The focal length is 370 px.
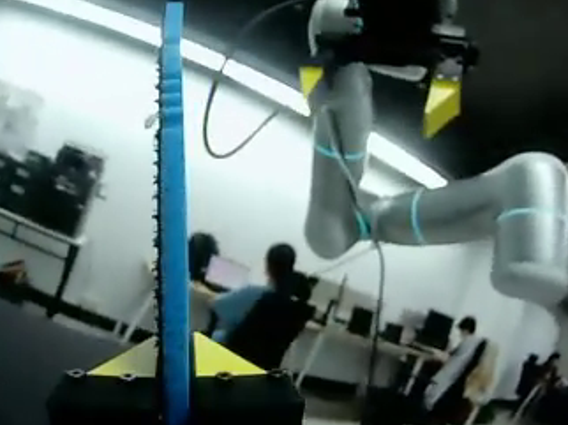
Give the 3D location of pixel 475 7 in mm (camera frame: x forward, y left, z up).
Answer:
(2265, -1577, 1461)

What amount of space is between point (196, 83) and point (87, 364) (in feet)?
9.822

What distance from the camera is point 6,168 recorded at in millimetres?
2145

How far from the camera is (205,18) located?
2.908m

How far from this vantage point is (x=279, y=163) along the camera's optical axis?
3.483m

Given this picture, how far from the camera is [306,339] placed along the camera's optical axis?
343.5cm

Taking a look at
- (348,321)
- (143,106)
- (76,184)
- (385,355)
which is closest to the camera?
(76,184)

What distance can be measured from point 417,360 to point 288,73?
10.327ft

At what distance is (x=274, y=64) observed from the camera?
3.187m

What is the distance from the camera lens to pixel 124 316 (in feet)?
9.494

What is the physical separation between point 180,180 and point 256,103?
3.480m

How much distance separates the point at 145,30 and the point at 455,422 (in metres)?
5.021

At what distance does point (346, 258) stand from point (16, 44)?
12.469 feet

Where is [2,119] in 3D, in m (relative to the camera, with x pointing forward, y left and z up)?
(2.251, 2.171, 0.749)

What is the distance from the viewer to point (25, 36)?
8.292 ft

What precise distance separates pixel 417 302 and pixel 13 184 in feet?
14.043

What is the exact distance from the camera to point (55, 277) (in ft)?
8.819

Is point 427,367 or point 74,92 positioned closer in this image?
point 74,92

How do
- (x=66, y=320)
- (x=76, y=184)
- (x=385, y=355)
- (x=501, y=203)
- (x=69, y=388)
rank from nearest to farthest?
(x=69, y=388), (x=501, y=203), (x=76, y=184), (x=66, y=320), (x=385, y=355)

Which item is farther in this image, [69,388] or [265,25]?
[265,25]

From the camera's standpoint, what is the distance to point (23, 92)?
2510mm

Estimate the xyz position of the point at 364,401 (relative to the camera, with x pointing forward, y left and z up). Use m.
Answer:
(3.886, -1.050, -2.141)

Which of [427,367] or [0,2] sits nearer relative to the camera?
[0,2]
